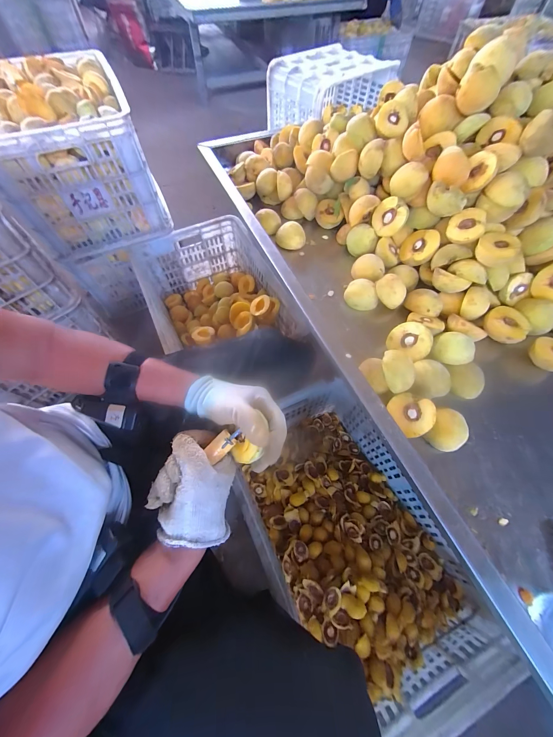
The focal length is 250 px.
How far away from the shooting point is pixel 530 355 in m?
0.456

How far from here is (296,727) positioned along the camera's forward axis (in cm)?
23.5

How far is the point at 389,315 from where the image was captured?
52.0 cm

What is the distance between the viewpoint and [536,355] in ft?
1.472

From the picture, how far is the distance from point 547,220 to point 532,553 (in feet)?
1.816

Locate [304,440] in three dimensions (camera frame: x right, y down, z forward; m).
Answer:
(0.082, 0.210, 0.739)

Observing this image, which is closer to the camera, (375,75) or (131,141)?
(131,141)

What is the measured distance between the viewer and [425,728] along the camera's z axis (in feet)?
1.151

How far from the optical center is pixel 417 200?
51.0cm

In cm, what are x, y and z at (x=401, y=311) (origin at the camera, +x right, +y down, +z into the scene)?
(25.3, -11.7, 51.8)

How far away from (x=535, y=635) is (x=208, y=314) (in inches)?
35.72

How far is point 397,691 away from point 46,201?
4.064 ft

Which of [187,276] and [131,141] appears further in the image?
[187,276]

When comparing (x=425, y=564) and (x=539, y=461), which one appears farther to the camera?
(x=425, y=564)

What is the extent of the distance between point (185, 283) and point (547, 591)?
3.654ft

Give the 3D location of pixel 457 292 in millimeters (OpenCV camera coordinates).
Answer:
(351, -148, 494)

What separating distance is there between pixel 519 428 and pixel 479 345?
0.167 metres

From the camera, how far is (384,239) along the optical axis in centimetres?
54.7

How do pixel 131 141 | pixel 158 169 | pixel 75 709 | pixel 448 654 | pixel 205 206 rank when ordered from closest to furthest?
pixel 75 709, pixel 448 654, pixel 131 141, pixel 205 206, pixel 158 169

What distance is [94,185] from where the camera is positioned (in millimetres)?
652

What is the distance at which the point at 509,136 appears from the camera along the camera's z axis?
464 millimetres

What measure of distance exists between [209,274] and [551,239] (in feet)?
3.034

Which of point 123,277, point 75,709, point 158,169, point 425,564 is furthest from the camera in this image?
point 158,169
